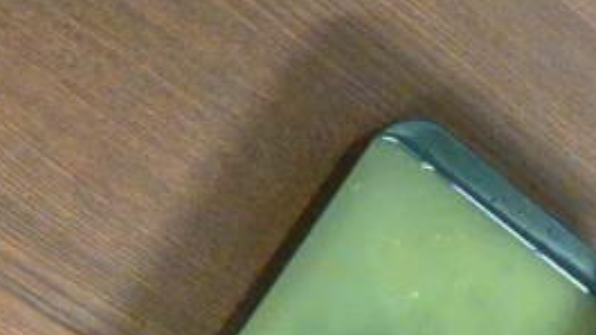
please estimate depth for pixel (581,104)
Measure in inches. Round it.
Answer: 15 inches.
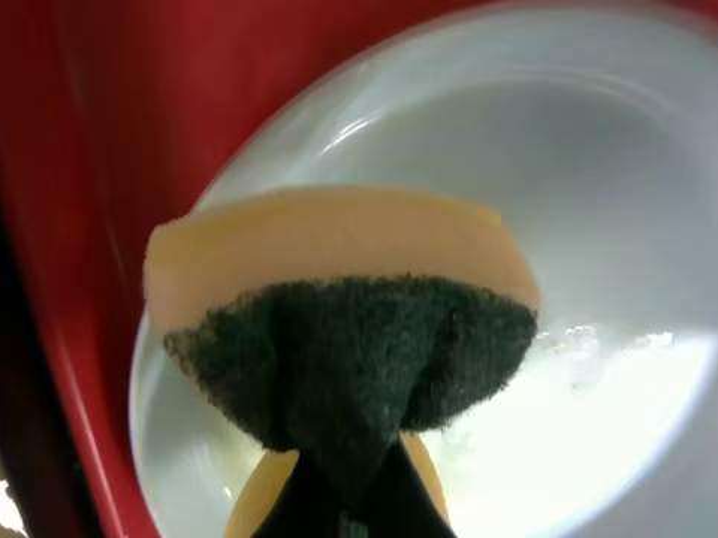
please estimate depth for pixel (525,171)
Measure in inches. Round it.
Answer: 5 inches.
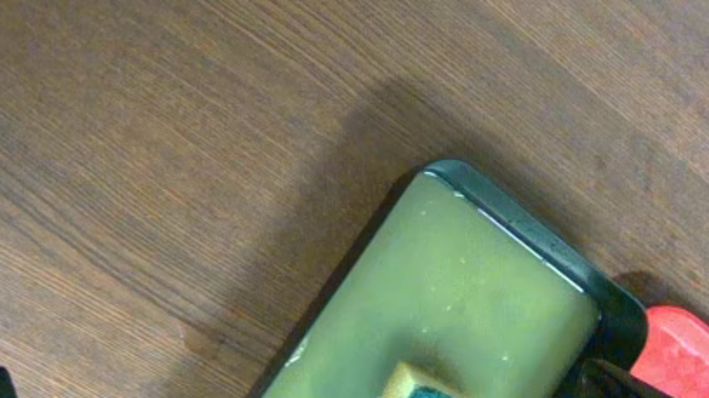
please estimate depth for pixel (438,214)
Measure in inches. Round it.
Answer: 14 inches.
